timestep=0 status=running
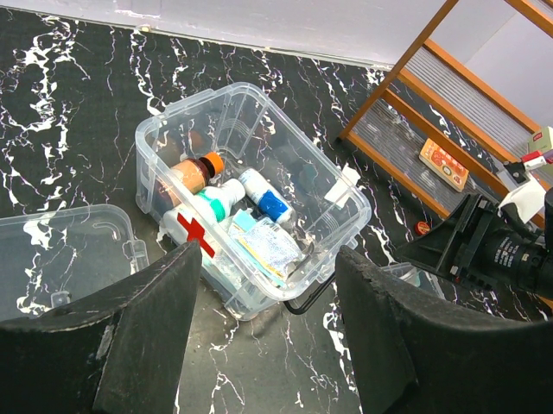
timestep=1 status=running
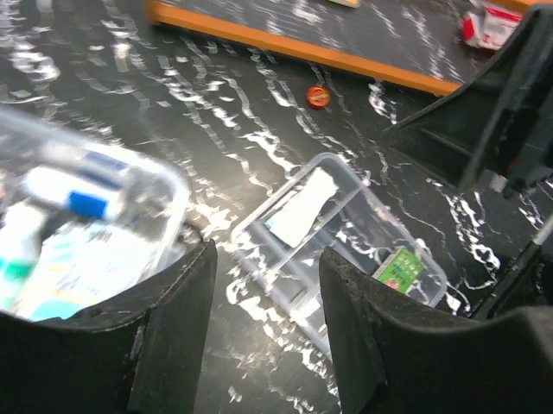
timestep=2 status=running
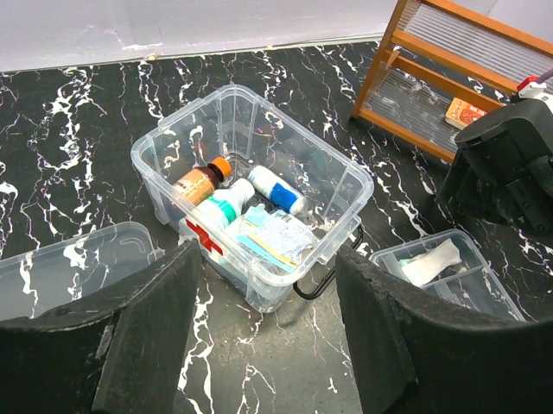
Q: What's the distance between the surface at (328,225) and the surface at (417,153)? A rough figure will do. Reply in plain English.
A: Straight line: 9 inches.
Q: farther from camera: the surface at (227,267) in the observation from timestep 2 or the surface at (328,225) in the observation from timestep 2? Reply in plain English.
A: The surface at (328,225) in the observation from timestep 2, by depth.
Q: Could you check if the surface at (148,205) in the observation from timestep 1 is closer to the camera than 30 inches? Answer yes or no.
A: yes
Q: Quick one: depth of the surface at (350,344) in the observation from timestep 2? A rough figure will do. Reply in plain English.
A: Its depth is about 5 inches.
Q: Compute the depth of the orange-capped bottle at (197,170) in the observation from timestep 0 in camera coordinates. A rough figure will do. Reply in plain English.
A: 16 inches, roughly.
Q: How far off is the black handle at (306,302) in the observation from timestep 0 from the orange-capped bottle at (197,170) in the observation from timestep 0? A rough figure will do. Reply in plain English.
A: I get 8 inches.
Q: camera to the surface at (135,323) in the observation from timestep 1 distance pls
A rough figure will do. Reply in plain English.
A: 3 inches.
